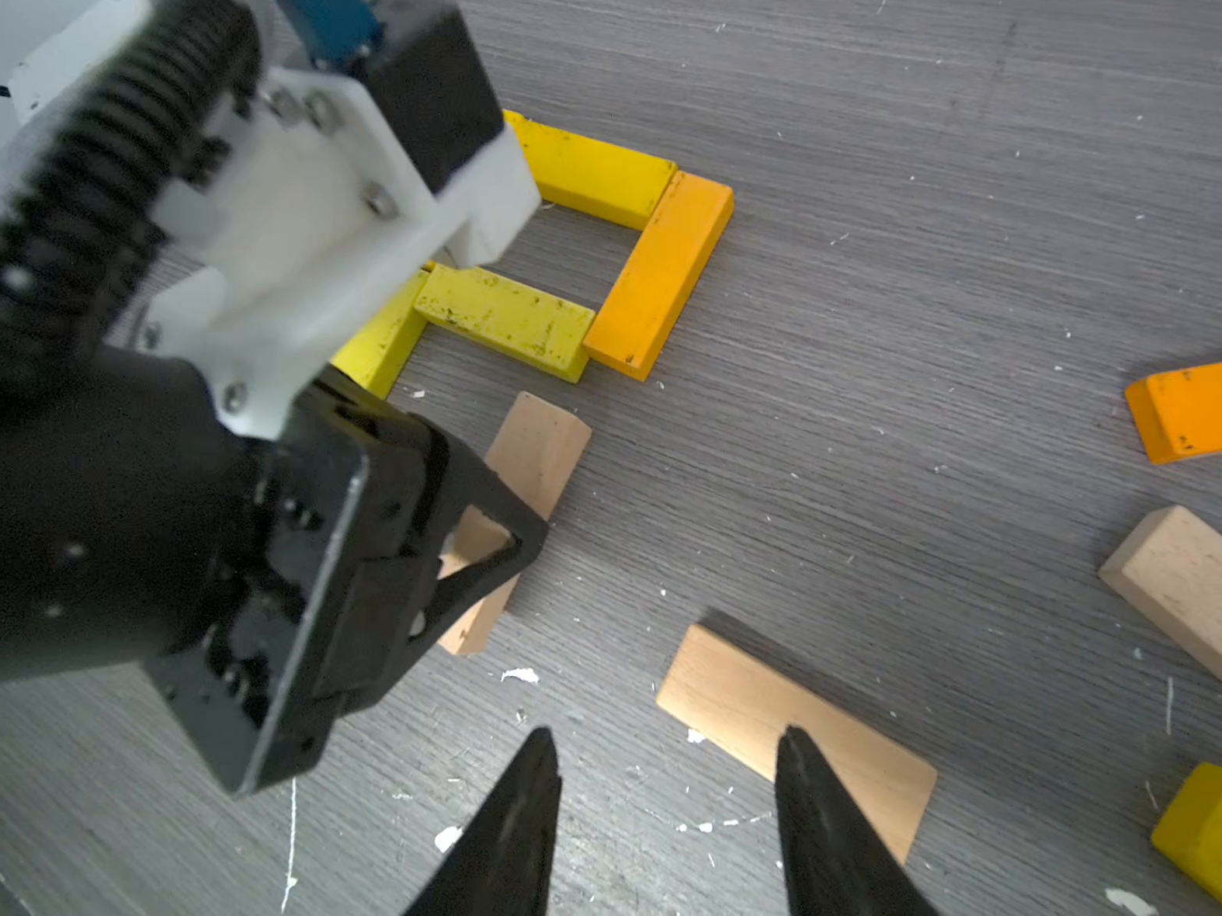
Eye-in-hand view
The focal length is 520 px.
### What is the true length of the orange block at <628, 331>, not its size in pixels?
Approx. 9.4 centimeters

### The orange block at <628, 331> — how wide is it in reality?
Approx. 3.2 centimeters

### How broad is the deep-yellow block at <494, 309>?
Approx. 3.2 centimeters

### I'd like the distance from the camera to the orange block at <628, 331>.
Approx. 22.8 centimeters

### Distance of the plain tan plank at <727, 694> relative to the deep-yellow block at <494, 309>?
Approx. 18.7 centimeters

